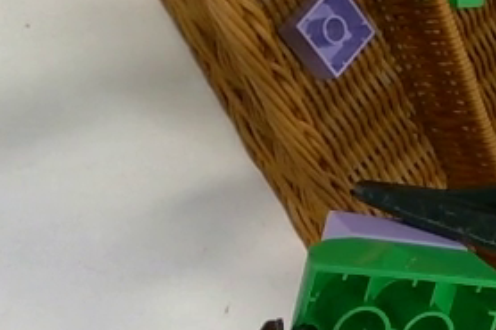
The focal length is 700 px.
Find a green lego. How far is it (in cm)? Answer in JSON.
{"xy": [402, 313], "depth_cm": 15.4}
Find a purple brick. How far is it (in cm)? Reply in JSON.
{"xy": [327, 31], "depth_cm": 33.0}
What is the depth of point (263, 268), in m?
0.367
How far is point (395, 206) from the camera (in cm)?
18.1
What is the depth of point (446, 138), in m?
0.389
